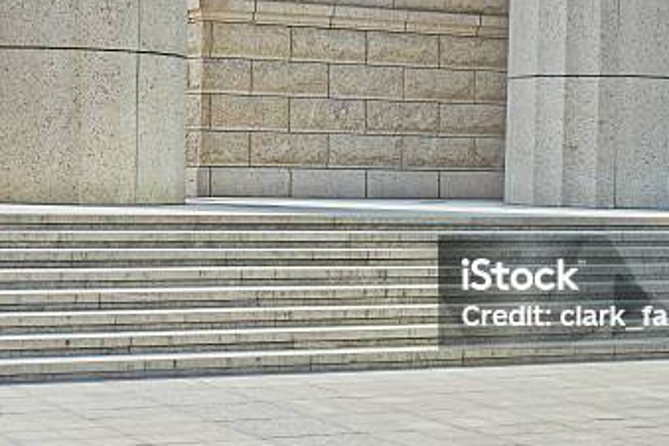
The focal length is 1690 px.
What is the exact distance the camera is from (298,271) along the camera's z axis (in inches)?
513

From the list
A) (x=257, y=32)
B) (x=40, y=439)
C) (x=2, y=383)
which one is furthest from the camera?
(x=257, y=32)

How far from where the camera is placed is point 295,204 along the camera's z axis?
1644 centimetres

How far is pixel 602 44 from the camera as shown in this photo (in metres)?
17.0

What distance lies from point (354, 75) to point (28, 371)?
9.36 meters

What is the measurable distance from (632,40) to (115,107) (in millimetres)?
5543

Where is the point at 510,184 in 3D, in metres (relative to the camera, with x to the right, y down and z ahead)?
(1.86, -0.41, 17.96)

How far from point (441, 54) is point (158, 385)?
10.1 m

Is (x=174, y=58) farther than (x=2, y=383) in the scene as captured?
Yes

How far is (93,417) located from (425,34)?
448 inches

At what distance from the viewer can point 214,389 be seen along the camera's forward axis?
36.8 feet

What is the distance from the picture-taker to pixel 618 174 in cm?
1694

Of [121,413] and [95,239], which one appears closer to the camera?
[121,413]

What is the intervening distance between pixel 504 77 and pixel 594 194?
14.5ft

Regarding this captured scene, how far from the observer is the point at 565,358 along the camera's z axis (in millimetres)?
13353

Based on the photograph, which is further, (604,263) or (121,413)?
(604,263)

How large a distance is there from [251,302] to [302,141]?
23.7 ft

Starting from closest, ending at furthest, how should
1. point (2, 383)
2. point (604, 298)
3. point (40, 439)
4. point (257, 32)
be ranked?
point (40, 439) < point (2, 383) < point (604, 298) < point (257, 32)

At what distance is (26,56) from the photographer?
46.5 ft

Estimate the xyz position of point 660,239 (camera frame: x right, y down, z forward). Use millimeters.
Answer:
(2799, 144, 14587)

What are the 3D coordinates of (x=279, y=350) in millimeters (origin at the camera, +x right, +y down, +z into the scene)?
(-403, 928, 12403)

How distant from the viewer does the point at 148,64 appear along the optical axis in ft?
48.0

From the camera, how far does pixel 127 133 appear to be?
571 inches
